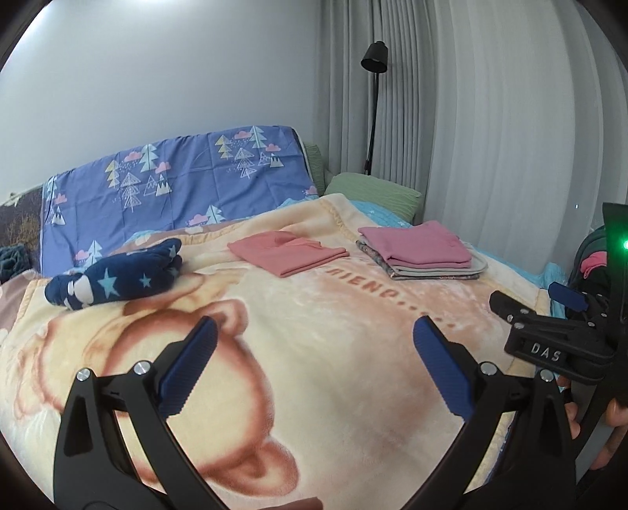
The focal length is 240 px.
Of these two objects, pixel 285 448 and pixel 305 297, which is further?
pixel 305 297

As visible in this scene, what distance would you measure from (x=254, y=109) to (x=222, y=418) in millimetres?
1531

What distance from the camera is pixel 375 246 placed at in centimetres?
47.4

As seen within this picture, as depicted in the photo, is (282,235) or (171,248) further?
(282,235)

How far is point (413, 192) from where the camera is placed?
3.145ft

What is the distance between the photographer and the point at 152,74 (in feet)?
2.676

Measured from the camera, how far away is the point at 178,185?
0.971 metres

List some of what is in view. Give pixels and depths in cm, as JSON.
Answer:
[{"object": "blue tree-print cover", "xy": [176, 188], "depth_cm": 96.4}, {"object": "folded salmon-pink garment", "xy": [288, 253], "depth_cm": 56.0}, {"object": "green pillow", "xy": [373, 192], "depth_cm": 108.6}, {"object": "black floor lamp", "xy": [375, 59], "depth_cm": 80.9}, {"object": "cream bear blanket", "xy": [314, 353], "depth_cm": 29.2}]

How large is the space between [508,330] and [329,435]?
318 millimetres

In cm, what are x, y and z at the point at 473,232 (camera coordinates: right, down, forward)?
(69.7, -7.0, 89.0)

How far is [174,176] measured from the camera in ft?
3.149

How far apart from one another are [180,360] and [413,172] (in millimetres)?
1192

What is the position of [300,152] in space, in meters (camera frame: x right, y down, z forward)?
(-0.082, -0.549, 1.300)

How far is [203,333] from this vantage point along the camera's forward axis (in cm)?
9.3

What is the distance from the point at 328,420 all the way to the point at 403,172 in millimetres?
1147

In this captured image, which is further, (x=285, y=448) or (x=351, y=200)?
(x=351, y=200)

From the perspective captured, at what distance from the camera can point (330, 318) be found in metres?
0.350

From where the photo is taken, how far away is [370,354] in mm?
287
